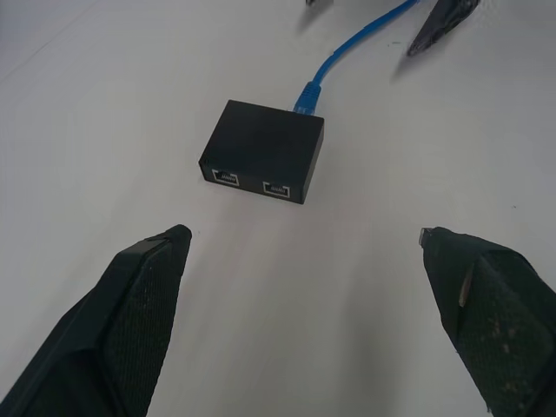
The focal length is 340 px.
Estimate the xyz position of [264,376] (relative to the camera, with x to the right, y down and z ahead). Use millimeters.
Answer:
(-5, 67, 136)

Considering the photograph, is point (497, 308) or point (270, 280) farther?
point (270, 280)

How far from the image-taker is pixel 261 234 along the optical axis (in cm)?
17.3

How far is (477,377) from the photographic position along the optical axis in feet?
0.238

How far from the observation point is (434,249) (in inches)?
3.65

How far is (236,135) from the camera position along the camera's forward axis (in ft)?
0.585

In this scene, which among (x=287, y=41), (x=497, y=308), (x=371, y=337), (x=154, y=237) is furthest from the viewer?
(x=287, y=41)

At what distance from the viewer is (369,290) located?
0.153m

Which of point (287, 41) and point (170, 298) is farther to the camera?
point (287, 41)

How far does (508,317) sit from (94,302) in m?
0.077

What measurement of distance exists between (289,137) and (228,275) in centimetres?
7.6

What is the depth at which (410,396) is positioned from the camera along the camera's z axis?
0.131 m

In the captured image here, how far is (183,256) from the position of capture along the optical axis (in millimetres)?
100

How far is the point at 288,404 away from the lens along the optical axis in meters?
0.133

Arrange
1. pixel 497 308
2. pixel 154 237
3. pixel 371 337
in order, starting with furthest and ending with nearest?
pixel 371 337, pixel 154 237, pixel 497 308

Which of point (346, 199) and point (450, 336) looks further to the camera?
point (346, 199)

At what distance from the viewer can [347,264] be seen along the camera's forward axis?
16.1 centimetres

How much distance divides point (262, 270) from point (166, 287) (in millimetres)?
83

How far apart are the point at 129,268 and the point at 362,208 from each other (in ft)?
0.423

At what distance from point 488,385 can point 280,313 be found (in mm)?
94

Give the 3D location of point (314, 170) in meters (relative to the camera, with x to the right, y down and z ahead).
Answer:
(0.020, -0.021, 0.187)

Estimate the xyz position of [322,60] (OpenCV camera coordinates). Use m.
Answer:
(0.029, -0.097, 0.221)

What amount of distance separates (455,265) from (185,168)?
0.499 feet
